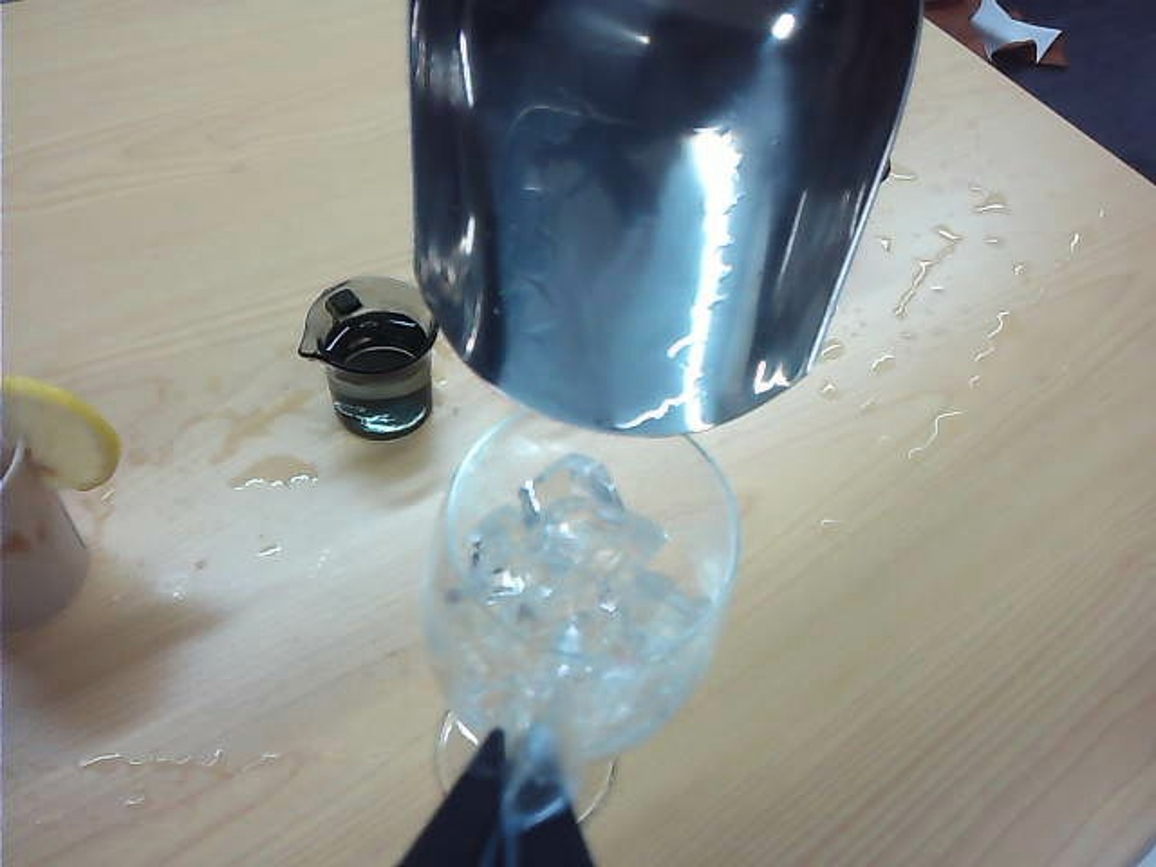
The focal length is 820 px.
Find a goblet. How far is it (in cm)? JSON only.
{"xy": [725, 524], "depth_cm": 41.2}
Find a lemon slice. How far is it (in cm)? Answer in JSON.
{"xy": [64, 430], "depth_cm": 29.2}
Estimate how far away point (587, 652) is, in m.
0.361
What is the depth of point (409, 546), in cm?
38.4
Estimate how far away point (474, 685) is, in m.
0.351
